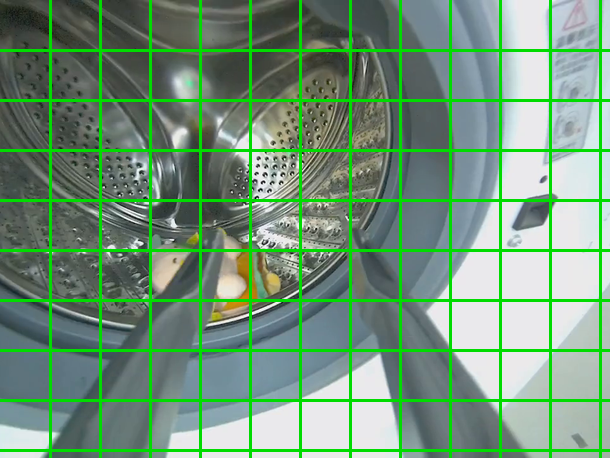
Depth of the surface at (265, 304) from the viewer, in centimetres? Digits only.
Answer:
31.3
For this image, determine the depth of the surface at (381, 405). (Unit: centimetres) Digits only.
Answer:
29.6
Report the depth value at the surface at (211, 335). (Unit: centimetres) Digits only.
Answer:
29.2
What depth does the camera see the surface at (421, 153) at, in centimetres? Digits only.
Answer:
19.7
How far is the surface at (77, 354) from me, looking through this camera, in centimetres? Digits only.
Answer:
22.6
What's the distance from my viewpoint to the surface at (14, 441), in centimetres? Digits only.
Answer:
21.1
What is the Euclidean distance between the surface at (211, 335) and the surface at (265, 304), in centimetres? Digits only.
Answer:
5.8
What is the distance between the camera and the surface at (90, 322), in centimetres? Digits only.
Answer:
25.1
